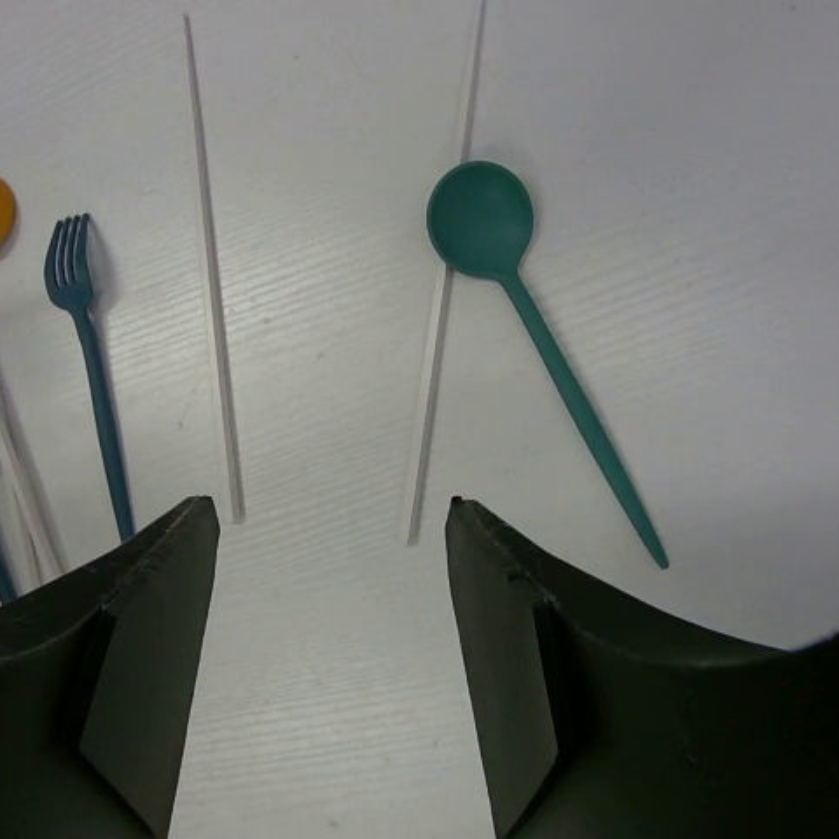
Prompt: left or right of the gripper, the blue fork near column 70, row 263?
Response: left

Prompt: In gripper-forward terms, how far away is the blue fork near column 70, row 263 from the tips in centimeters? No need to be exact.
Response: 18

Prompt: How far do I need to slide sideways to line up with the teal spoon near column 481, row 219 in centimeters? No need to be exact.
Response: right 6

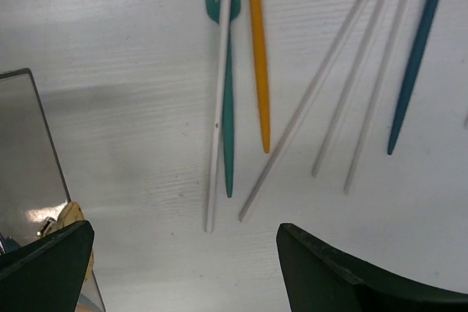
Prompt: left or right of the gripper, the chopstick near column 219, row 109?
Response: right

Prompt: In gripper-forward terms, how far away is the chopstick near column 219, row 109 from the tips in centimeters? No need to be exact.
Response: 12

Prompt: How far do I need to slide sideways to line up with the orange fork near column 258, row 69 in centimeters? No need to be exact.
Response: right 5

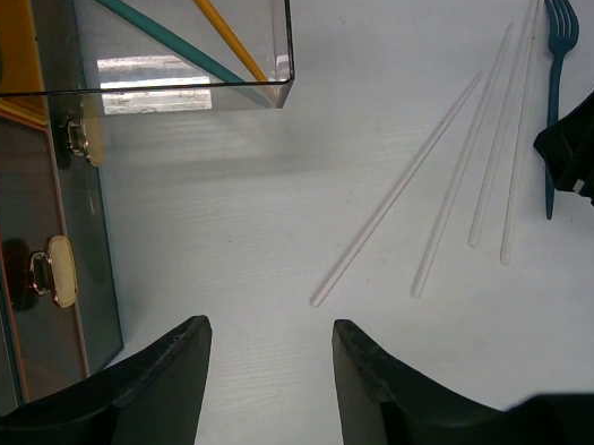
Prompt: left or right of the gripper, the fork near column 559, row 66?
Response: right

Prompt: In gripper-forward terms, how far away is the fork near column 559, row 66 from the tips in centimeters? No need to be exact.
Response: 28

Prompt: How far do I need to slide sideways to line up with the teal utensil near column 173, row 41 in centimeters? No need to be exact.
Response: left 6

